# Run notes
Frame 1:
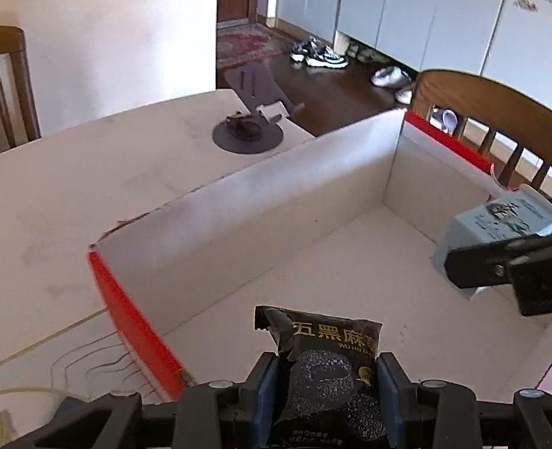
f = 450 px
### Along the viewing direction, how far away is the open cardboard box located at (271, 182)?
0.338 m.

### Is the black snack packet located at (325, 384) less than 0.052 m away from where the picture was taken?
No.

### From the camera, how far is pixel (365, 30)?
2.275 m.

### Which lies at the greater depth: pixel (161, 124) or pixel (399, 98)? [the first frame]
Pixel (399, 98).

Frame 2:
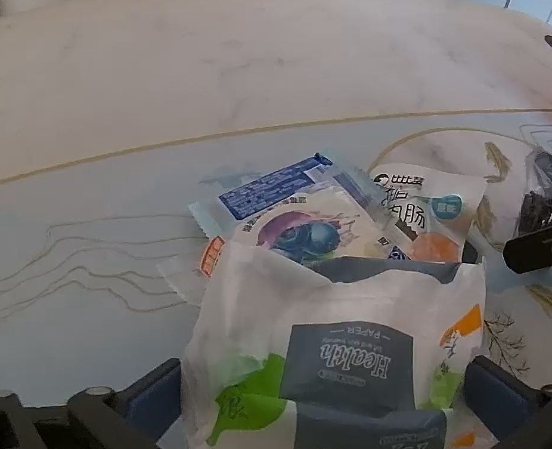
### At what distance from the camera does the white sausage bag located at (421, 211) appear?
0.222 m.

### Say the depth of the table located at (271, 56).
0.359 m.

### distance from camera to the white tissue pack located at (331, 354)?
0.117 m.

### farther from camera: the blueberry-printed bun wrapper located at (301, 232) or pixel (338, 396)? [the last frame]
The blueberry-printed bun wrapper located at (301, 232).

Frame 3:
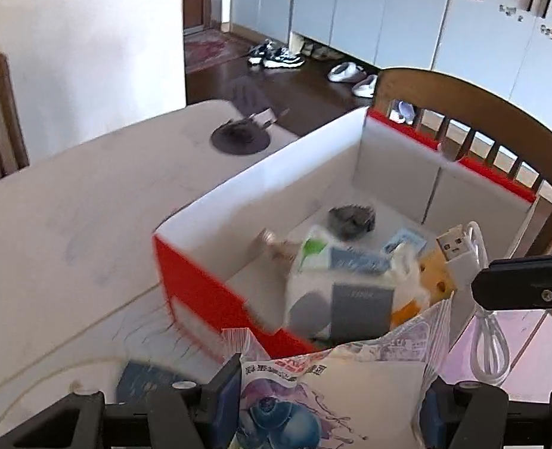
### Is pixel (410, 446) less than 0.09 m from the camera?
No.

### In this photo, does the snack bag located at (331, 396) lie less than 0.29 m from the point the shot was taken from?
Yes.

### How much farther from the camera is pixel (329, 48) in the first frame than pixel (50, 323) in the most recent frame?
2.142 m.

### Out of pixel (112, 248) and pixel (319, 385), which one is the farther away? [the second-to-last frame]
Pixel (112, 248).

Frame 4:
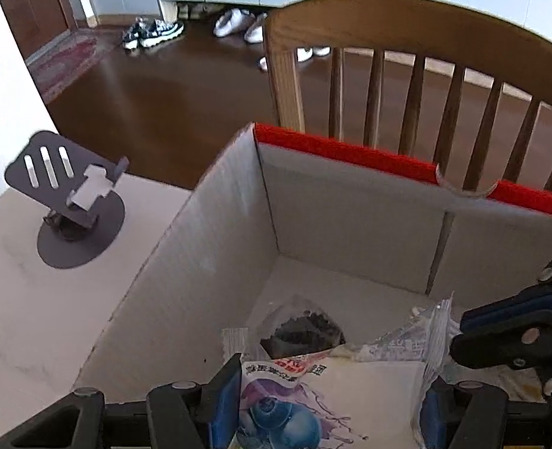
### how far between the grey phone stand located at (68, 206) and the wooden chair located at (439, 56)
0.441 m.

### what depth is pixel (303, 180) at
0.228 m.

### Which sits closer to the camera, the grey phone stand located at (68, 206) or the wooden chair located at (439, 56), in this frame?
The grey phone stand.

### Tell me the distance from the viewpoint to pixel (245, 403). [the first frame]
0.101 m.

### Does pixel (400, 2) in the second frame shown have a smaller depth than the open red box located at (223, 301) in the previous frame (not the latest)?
No.

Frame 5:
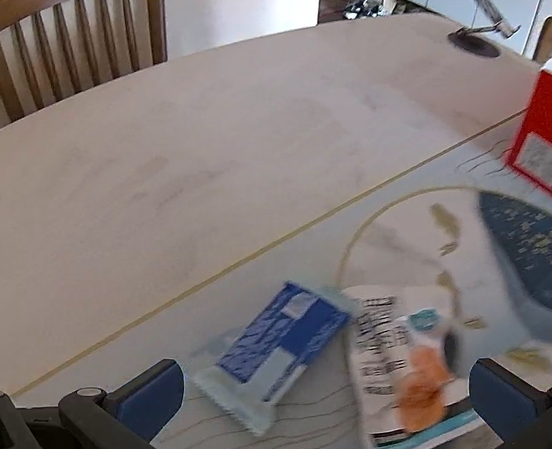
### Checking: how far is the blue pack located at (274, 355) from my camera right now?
0.234 m.

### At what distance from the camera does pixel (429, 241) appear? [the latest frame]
0.312 m.

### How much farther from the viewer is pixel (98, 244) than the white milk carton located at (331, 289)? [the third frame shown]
0.139 m.

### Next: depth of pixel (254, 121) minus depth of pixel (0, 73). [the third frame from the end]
-0.332 m.

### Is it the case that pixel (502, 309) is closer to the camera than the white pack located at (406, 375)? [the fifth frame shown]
No.

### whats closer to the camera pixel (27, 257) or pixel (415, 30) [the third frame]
Pixel (27, 257).

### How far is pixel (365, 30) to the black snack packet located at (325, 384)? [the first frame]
2.471 m.

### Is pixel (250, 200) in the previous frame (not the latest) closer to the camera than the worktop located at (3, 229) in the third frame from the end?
Yes.

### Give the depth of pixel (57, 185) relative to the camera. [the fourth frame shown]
0.290 m.

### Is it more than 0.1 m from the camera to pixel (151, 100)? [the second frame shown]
Yes.

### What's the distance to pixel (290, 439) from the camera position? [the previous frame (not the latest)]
0.120 m.

